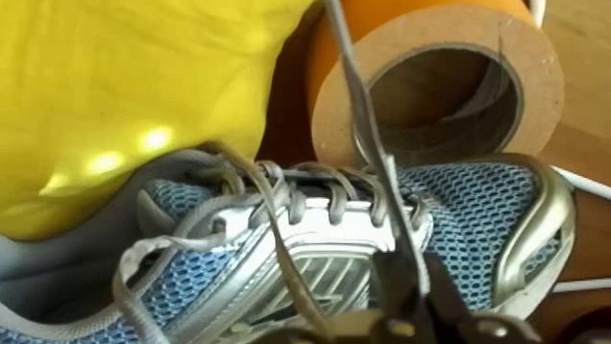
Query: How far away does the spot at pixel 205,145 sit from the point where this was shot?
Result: 261mm.
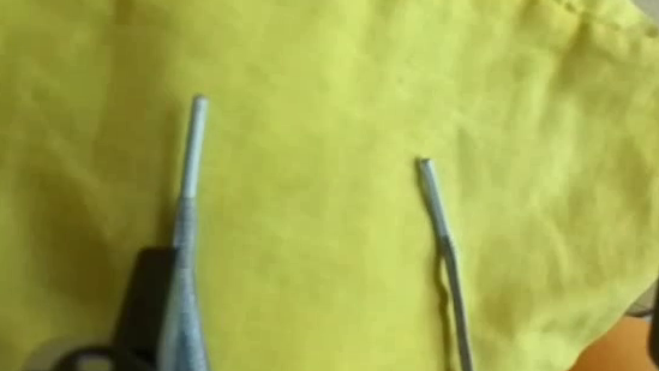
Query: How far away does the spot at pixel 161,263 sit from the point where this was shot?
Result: 144mm.
